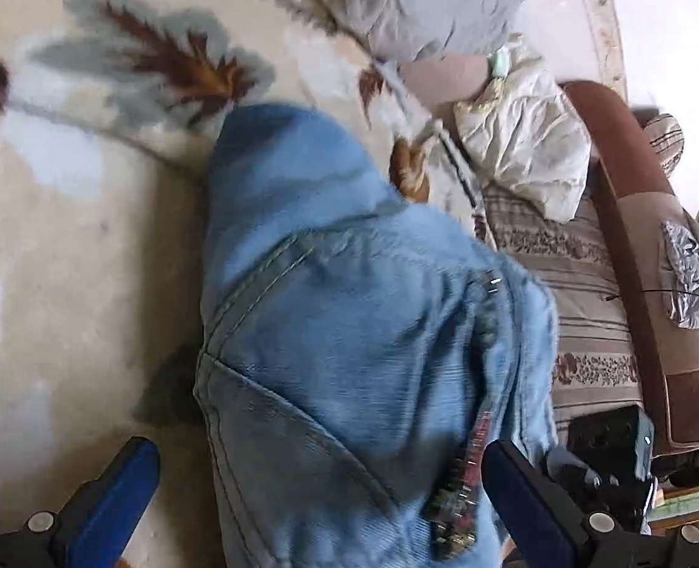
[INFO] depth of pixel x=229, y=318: 101 mm.
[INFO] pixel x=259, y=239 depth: 109 mm.
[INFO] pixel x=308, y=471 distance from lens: 88 mm.
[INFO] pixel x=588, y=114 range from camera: 840 mm.
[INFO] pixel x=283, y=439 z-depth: 90 mm.
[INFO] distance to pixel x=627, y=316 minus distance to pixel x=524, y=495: 587 mm.
